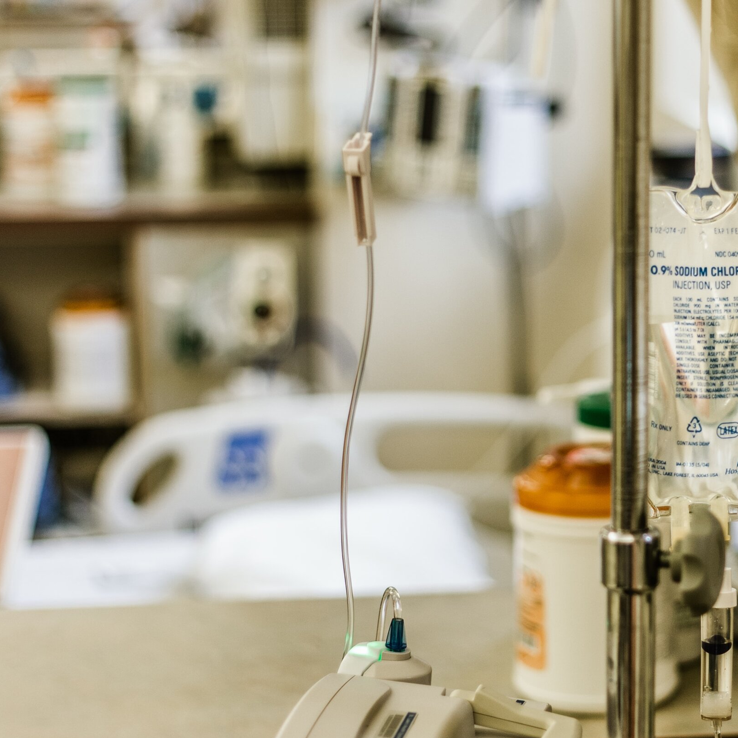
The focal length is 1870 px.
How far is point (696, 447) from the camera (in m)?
1.002
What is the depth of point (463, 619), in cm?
136.2
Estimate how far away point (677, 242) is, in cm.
100.6
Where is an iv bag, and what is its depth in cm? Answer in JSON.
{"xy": [713, 348], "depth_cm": 100.4}
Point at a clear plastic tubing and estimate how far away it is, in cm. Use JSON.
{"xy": [718, 654], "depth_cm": 98.7}
